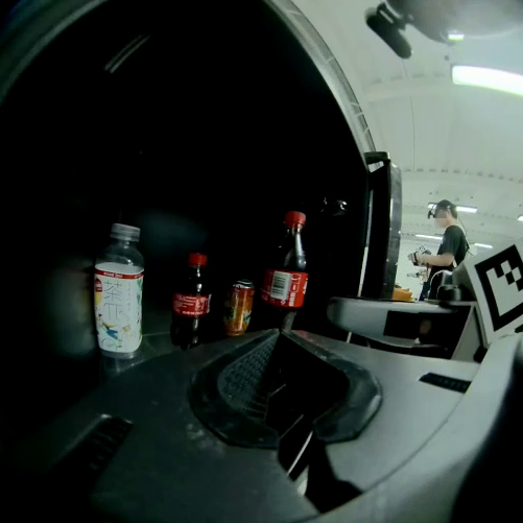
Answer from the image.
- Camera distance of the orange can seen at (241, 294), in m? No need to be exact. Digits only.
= 0.31
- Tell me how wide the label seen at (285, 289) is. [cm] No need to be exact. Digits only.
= 6
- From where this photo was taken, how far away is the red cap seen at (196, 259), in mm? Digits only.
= 244
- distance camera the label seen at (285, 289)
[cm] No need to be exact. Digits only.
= 20
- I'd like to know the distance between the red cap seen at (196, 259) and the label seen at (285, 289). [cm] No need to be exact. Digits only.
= 15
